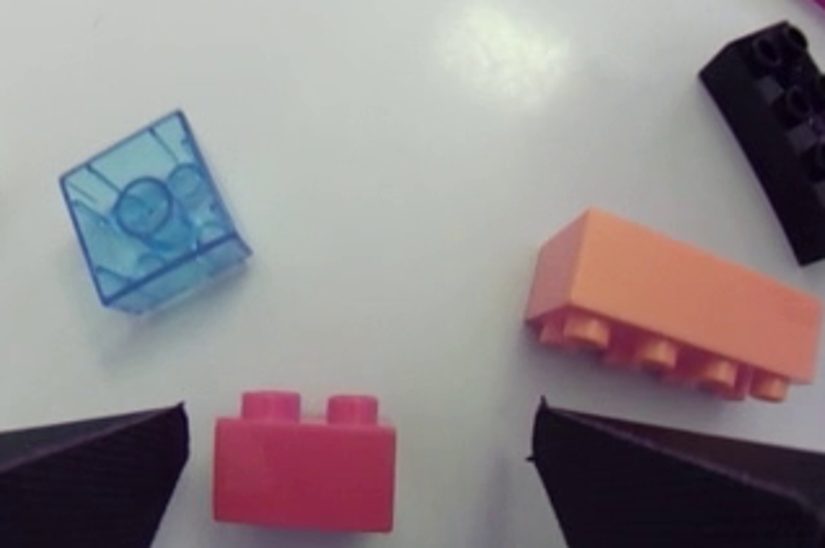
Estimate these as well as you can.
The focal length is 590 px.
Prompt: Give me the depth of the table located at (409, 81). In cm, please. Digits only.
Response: 14.1

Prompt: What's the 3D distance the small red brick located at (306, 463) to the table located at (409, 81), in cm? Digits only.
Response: 9.5

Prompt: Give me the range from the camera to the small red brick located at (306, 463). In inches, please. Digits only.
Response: 3.7

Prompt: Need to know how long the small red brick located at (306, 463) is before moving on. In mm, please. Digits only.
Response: 31

